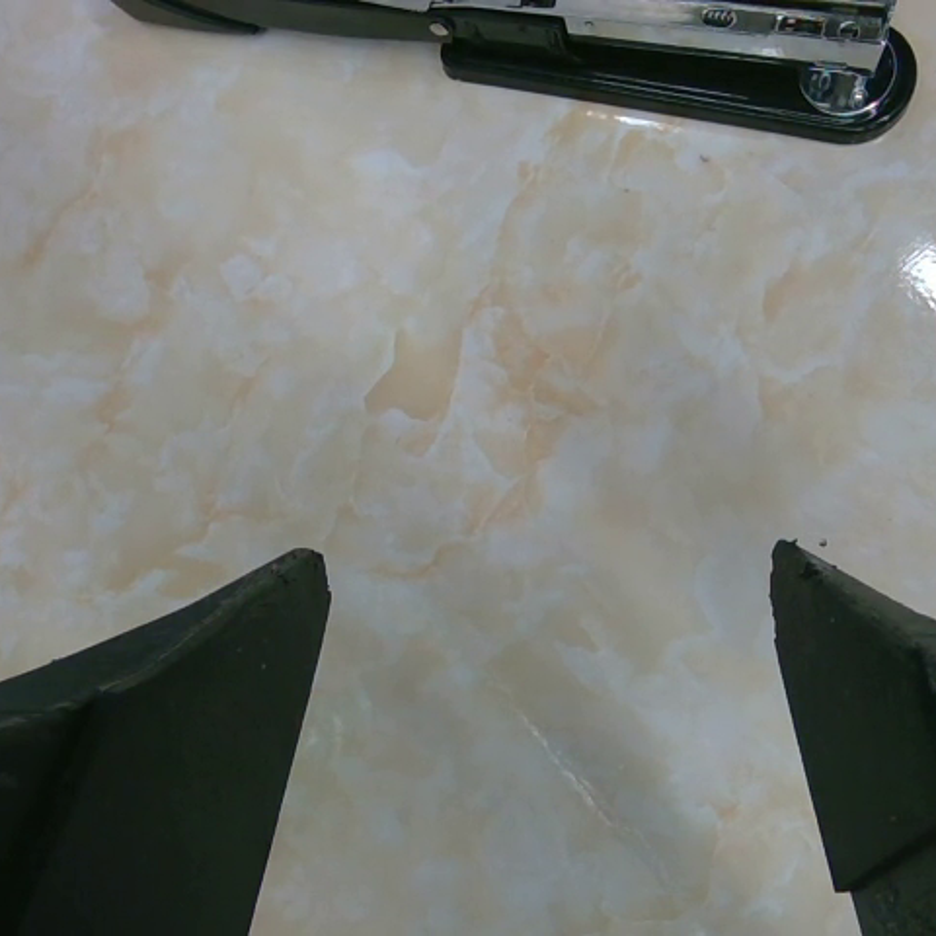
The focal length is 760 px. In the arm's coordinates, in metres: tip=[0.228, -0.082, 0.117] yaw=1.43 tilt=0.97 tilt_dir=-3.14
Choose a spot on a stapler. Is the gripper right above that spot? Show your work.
Stapler: at (821, 69)
Spot straight below the gripper: (613, 553)
Error right in the picture ≈ 0.067 m
Error up in the picture ≈ 0.145 m
Picture right, in the arm's axes = (cos(yaw), sin(yaw)) = (cos(1.43), sin(1.43)) = (0.140, 0.990)
Picture up, in the arm's axes = (-sin(yaw), cos(yaw)) = (-0.990, 0.140)
Move = error right × picture right + error up × picture up = 0.067 × (0.140, 0.990) + 0.145 × (-0.990, 0.140) = (-0.134, 0.087) m
Target = tip + move = (0.228, -0.082) + (-0.134, 0.087) = (0.094, 0.005) m
Length of the move = √((-0.134)² + 0.087²) = 0.160 m
Lined up (within 0.02 m)? 0.160 ≥ 0.02, so no
